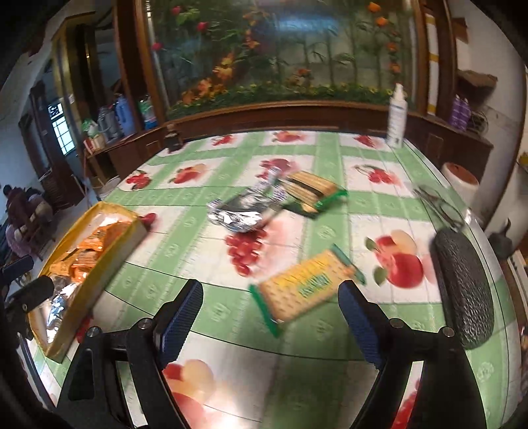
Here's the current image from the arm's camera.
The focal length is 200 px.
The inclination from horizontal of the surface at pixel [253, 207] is 7 degrees.
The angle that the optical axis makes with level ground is 40 degrees.
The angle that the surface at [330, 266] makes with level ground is 1 degree.
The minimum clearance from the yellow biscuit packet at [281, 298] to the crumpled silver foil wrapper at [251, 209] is 2.8in.
